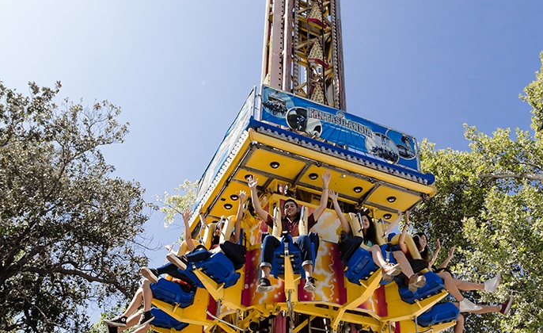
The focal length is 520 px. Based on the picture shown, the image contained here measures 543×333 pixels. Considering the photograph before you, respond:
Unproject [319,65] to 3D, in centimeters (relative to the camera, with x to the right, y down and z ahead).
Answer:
(126, -264, 1361)

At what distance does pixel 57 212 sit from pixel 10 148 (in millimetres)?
2287

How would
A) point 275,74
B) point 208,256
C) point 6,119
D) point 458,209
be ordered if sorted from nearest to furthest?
point 208,256 → point 275,74 → point 6,119 → point 458,209

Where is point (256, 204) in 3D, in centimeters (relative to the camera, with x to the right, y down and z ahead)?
(-23, 60, 816)

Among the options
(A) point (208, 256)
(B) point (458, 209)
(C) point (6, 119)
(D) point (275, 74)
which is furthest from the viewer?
(B) point (458, 209)

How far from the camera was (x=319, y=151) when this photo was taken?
905 centimetres

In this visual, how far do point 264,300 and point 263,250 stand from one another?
1.12 metres

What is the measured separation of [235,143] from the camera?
31.0 ft

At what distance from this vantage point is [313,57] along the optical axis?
13633mm

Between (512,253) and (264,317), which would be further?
(512,253)

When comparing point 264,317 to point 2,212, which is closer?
point 264,317

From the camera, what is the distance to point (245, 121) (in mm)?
9121

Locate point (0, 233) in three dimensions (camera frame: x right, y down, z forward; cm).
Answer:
(-770, 191, 1506)

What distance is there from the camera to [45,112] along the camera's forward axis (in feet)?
53.3

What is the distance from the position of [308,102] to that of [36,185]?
32.4ft

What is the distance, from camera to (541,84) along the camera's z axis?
19339 millimetres

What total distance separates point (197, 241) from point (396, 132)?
4343mm

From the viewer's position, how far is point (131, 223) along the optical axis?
17189mm

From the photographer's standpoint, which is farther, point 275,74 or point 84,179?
point 84,179

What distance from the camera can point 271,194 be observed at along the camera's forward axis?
9.95 m

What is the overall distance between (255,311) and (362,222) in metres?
2.38

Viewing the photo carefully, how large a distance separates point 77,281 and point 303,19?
34.8 ft

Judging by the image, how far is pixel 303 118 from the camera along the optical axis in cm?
926
